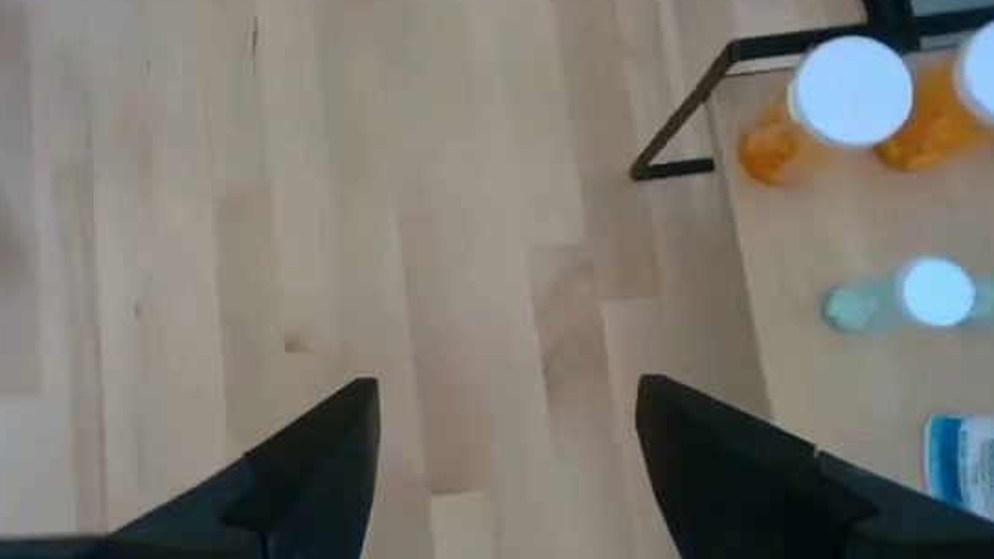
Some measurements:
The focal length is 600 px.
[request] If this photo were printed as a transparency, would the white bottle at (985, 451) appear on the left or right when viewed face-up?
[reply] right
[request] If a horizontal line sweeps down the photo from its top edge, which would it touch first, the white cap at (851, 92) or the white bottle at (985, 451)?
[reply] the white cap
